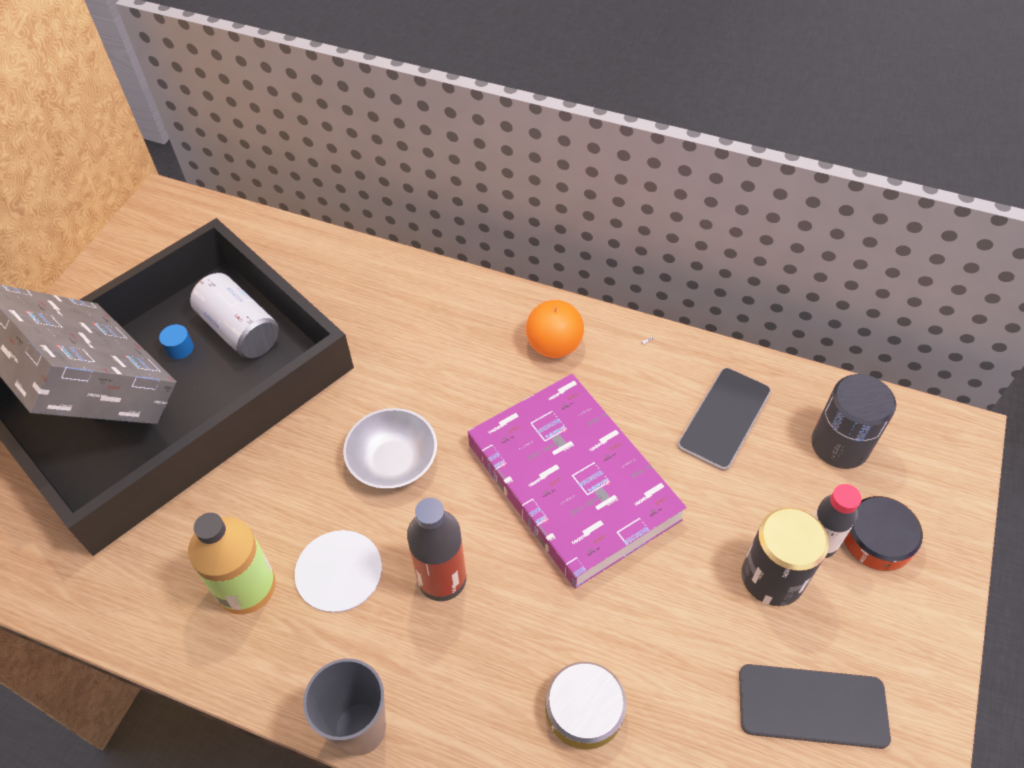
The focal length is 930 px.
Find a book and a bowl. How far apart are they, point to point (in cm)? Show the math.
Book: at (575, 479), depth ≈ 113.0 cm
Bowl: at (390, 448), depth ≈ 119.4 cm
Offset in the image plane ≈ 23.6 cm
Depth offset = 119.4 - 113.0 = 6.4 cm
Distance = sqrt(offset in the image plane^2 + depth offset^2) = sqrt(23.6^2 + 6.4^2) = 24.5 cm
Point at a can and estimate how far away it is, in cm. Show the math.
Position in the image: (853, 421)
Edges: (831, 465), (874, 378)
Size in the image = sqrt((874 - 831)^2 + (465 - 378)^2) = 97 px
True size ≈ 12.3 cm
Depth = focal length * true size / size in the image = 930 * 12.3 / 97 = 117.9 cm
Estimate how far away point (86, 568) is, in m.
1.108
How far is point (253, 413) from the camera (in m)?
1.173
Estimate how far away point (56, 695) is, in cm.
168.1
